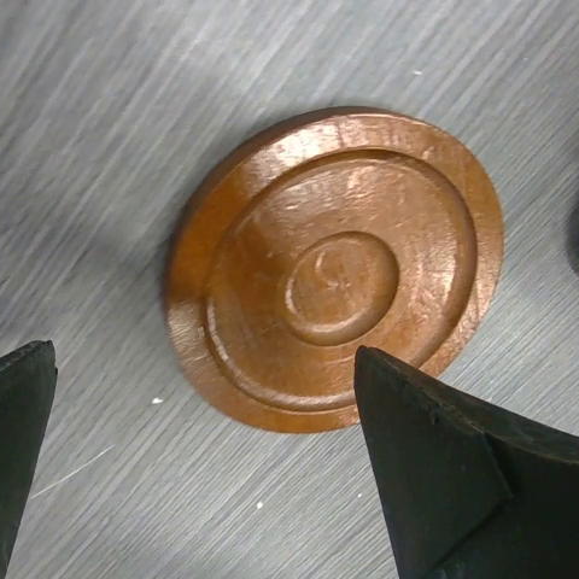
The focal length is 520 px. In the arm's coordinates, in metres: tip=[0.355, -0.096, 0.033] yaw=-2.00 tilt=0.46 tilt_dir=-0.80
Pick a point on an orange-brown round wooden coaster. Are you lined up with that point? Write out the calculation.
Orange-brown round wooden coaster: at (338, 253)
Where the gripper would land: (198, 340)
Error right in the picture ≈ 0.044 m
Error up in the picture ≈ 0.024 m
Picture right, in the arm's axes = (cos(yaw), sin(yaw)) = (cos(-2.00), sin(-2.00)) = (-0.416, -0.909)
Picture up, in the arm's axes = (-sin(yaw), cos(yaw)) = (0.909, -0.416)
Move = error right · picture right + error up · picture up = 0.044 · (-0.416, -0.909) + 0.024 · (0.909, -0.416) = (0.004, -0.050) m
Goal = tip + move = (0.355, -0.096) + (0.004, -0.050) = (0.359, -0.146) m
Length of the move = √(0.004² + (-0.050)²) = 0.050 m
Lined up (within 0.02 m)? 0.050 ≥ 0.02, so no
